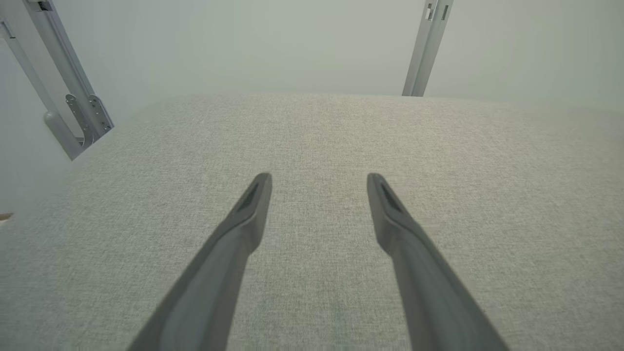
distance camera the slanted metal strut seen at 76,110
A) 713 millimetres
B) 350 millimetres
A
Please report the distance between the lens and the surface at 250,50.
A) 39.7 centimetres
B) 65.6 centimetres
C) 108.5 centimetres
B
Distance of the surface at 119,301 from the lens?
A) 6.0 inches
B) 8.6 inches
A
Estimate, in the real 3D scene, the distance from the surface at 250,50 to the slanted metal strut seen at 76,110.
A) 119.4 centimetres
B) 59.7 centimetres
B
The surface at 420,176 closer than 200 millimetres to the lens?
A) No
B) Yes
A
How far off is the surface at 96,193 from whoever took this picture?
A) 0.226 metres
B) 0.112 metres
A
